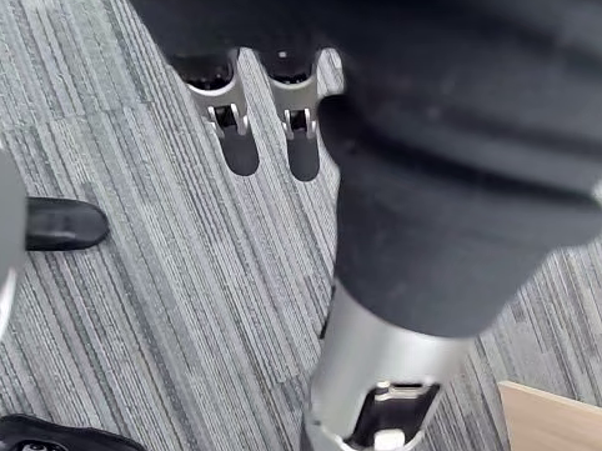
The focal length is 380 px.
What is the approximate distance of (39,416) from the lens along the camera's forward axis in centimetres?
50.2

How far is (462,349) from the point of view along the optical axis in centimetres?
6.4

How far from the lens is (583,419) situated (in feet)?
1.610

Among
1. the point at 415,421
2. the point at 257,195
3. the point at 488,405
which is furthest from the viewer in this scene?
the point at 488,405

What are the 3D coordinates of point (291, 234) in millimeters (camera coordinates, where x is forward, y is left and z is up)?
(626, 13, -15)

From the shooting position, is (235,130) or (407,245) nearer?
(407,245)

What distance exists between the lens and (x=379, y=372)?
63mm

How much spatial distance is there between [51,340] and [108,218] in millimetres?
170

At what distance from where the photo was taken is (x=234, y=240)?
598 millimetres

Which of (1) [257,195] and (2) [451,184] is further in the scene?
(1) [257,195]

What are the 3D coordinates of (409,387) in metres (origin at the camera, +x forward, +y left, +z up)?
(0.064, -0.019, -0.029)

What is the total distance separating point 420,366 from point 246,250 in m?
0.549

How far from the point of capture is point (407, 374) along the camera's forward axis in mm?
62

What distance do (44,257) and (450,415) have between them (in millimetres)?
699

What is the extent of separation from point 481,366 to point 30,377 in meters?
0.723

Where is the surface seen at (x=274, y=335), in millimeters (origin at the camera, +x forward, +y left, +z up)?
(596, 41, -173)

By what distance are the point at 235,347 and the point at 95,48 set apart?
471mm

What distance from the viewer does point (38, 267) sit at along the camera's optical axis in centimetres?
52.5

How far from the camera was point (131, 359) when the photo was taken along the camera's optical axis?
0.539 metres

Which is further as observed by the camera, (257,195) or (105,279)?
(257,195)

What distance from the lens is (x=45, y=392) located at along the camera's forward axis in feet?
1.666

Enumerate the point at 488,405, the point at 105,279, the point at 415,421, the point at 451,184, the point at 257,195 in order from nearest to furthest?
1. the point at 451,184
2. the point at 415,421
3. the point at 105,279
4. the point at 257,195
5. the point at 488,405

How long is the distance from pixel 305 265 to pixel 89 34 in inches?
17.75
